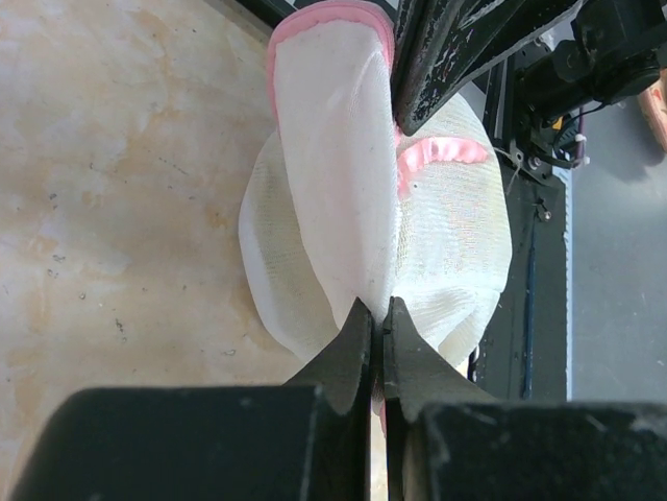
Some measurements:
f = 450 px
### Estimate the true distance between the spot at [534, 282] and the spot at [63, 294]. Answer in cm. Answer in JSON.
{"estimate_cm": 35.1}

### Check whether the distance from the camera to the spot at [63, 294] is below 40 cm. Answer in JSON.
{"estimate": true}

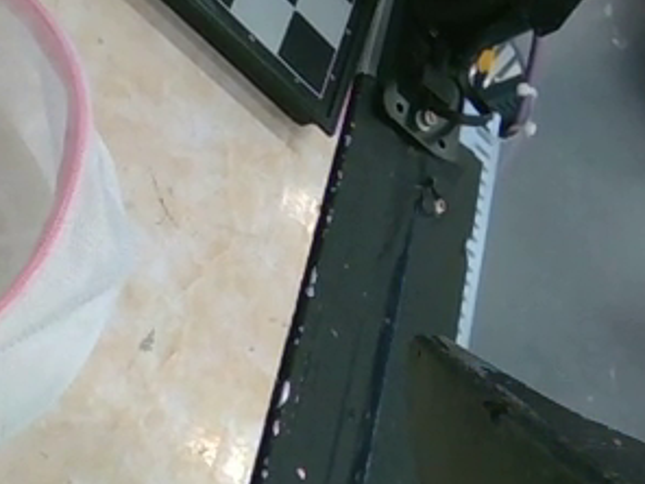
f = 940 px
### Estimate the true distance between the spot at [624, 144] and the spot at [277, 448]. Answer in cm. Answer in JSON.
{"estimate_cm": 45.7}

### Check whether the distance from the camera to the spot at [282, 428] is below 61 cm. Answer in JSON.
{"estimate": true}

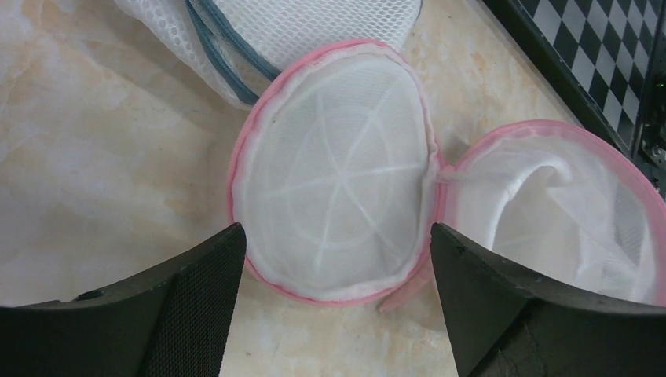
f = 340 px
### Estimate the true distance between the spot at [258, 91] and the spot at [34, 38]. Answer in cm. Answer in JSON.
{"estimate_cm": 9.8}

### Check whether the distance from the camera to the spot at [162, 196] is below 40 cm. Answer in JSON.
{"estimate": true}

